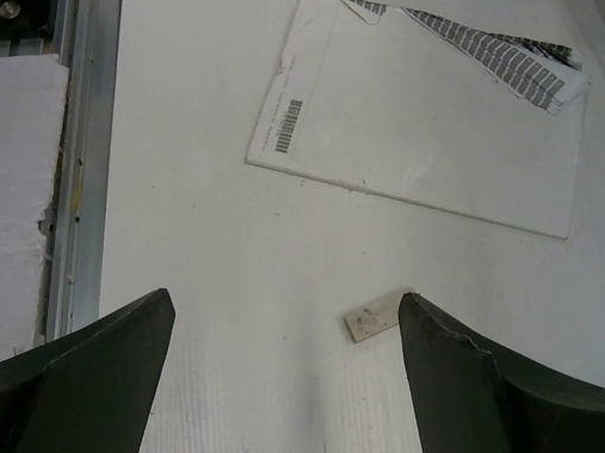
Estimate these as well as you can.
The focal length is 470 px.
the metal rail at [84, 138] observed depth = 39.8 centimetres
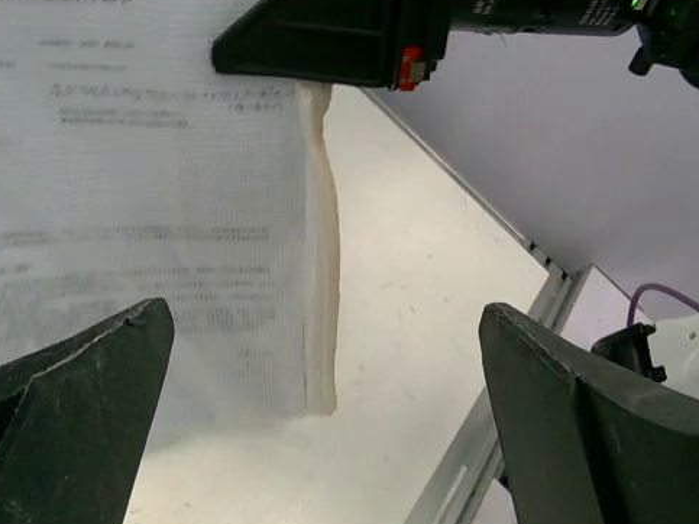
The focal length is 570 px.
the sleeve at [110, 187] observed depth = 27.5 centimetres
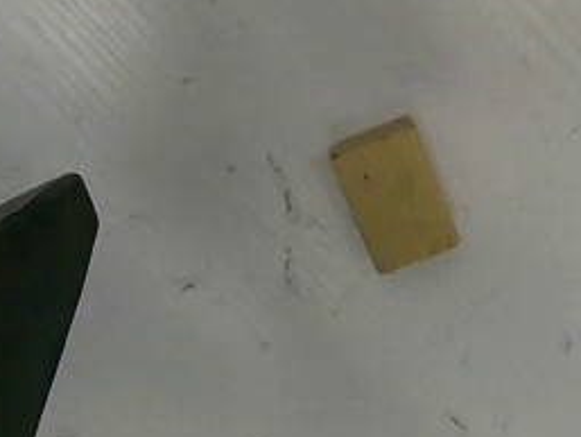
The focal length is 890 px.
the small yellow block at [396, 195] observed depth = 21.1 centimetres
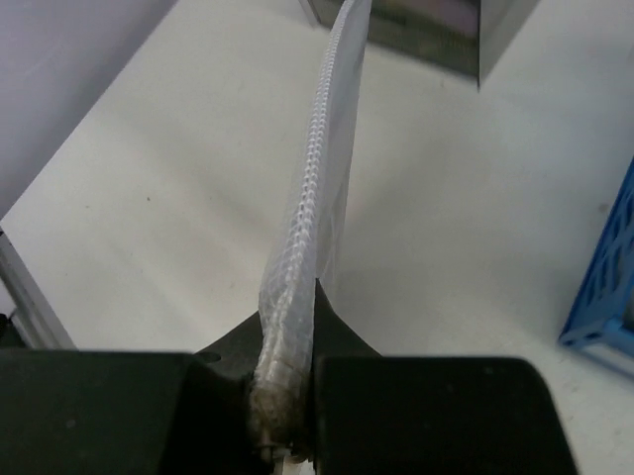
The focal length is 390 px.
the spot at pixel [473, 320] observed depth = 35.8 centimetres
